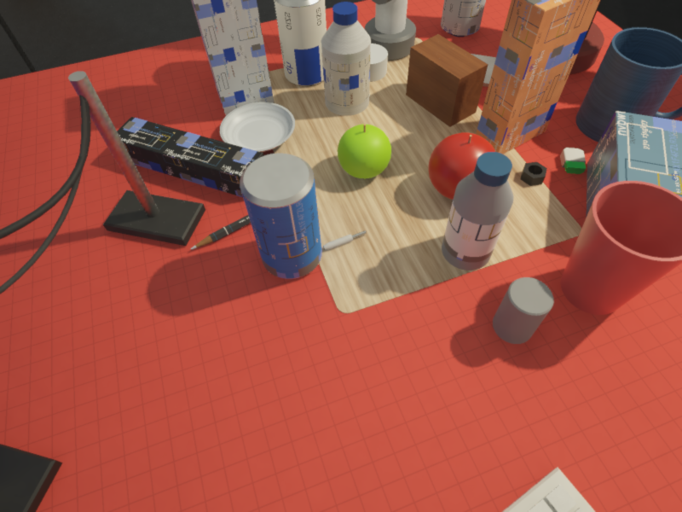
- What's the z-distance of the bowl near (x=257, y=126) from the camera? Measure in cm.
- about 62.8 centimetres
- Is the spot at (x=523, y=52) more in the foreground than the plug near (x=573, y=160)?
- yes
- Is the pencil near (x=224, y=231) farther from the camera than the spot at (x=642, y=229)?
- yes
- Tell me how far into the scene the spot at (x=246, y=66) sits, measured from the camera. Measure in cm.
- about 59.5 centimetres
